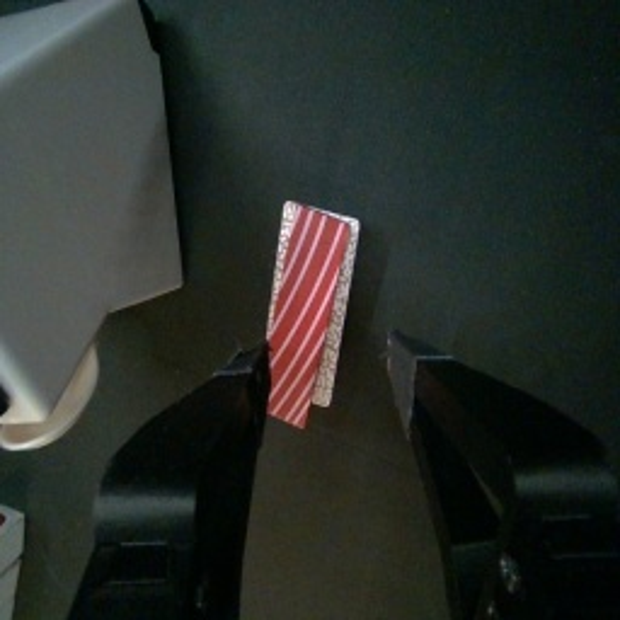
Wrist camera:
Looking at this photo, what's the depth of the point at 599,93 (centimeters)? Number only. 17.9
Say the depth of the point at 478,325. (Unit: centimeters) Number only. 19.9
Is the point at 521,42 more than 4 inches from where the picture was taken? Yes.
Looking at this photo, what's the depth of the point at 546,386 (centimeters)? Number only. 19.6
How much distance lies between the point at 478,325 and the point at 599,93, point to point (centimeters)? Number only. 9.9
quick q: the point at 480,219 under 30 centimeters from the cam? Yes.
